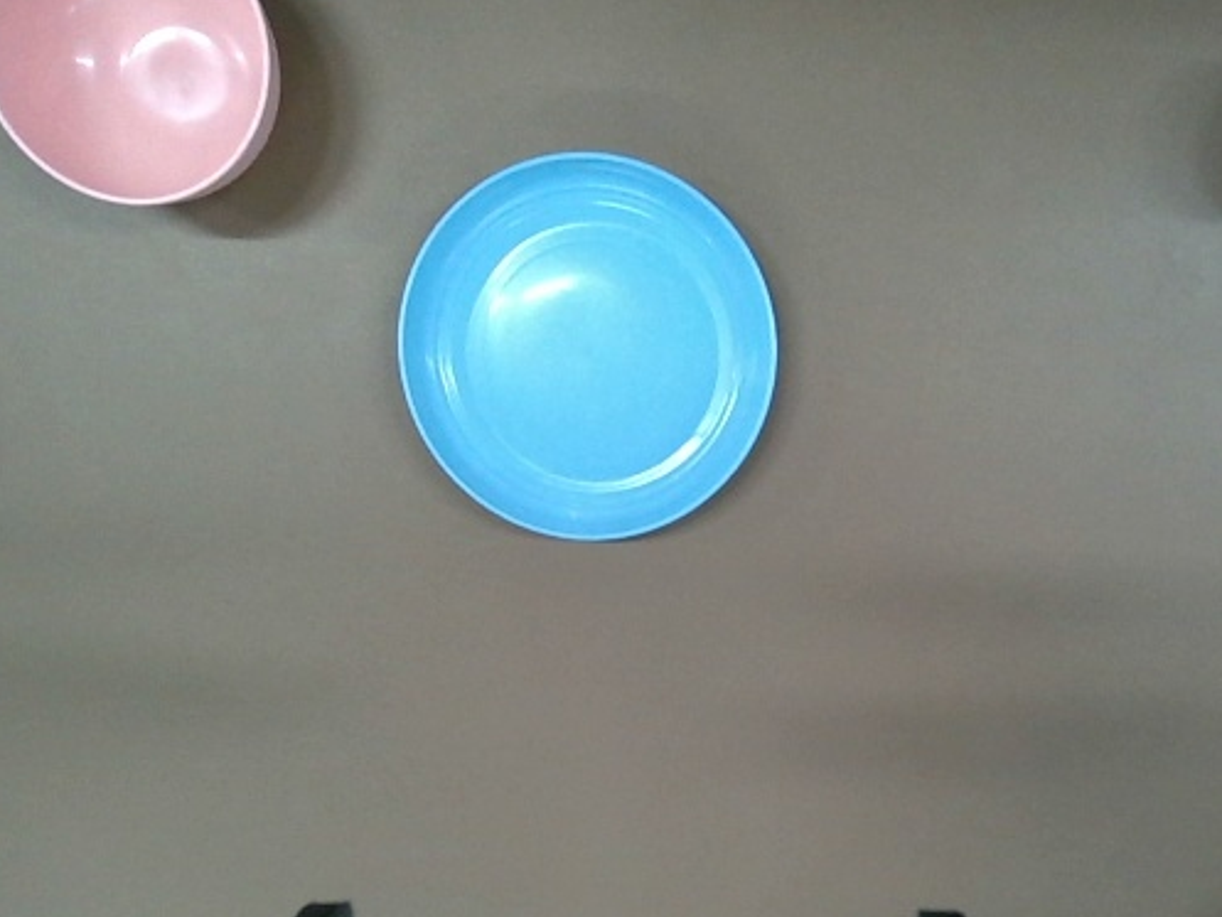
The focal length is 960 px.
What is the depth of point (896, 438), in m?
0.539
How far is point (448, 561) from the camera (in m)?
0.550
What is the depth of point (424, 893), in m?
0.597
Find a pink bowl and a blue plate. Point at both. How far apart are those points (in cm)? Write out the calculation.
Pink bowl: pixel (141, 97), depth ≈ 48.0 cm
Blue plate: pixel (588, 335), depth ≈ 51.9 cm
Difference in the image plane ≈ 25.1 cm
Depth difference = 51.9 − 48.0 = 3.9 cm
Distance = √(difference in the image plane² + depth difference²) = √(25.1² + 3.9²) = 25.4 cm
